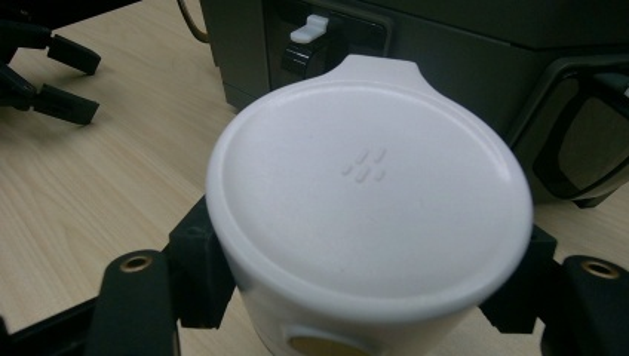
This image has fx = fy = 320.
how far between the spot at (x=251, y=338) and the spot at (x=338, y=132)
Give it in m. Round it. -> roughly 0.13 m
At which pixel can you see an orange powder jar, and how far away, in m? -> not visible
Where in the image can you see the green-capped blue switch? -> green-capped blue switch not found
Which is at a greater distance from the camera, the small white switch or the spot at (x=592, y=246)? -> the spot at (x=592, y=246)
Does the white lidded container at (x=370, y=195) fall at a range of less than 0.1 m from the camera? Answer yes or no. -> yes
